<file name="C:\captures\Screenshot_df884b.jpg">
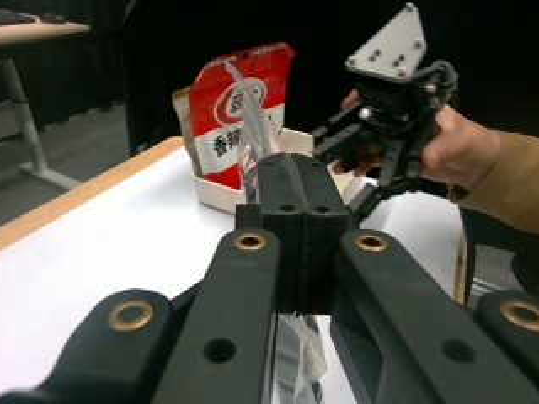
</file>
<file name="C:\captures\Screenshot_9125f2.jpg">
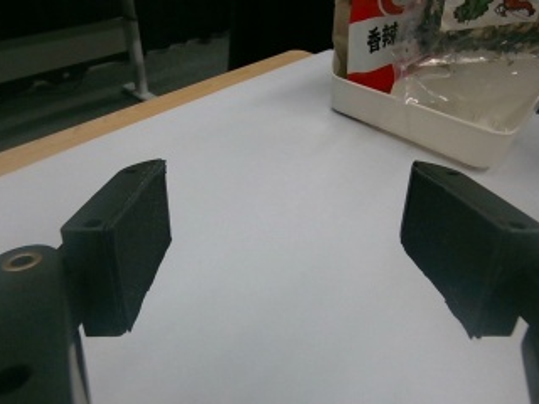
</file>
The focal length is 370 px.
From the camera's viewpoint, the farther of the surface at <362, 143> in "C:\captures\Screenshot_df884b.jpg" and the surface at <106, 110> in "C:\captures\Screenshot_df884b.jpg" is the surface at <106, 110> in "C:\captures\Screenshot_df884b.jpg".
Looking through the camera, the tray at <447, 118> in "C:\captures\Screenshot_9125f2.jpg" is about 15.3 in away.
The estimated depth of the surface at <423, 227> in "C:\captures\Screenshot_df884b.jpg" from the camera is 20.9 in.
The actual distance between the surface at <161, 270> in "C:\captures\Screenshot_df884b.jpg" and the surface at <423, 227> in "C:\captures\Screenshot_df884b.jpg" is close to 14.5 in.
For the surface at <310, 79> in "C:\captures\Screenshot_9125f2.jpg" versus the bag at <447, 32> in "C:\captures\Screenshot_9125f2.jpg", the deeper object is the surface at <310, 79> in "C:\captures\Screenshot_9125f2.jpg".
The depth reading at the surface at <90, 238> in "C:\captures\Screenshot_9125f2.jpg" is 2.8 in.
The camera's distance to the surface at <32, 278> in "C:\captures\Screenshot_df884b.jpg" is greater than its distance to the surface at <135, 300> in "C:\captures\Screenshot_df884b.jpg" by 13.6 in.
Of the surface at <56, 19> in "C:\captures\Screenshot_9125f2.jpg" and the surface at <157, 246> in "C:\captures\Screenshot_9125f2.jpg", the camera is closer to the surface at <157, 246> in "C:\captures\Screenshot_9125f2.jpg".
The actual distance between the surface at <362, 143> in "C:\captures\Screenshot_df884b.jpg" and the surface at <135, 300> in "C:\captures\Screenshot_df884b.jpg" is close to 11.9 in.
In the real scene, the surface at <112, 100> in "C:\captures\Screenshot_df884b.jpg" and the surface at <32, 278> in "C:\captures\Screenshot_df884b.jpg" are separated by 97.4 in, point to point.
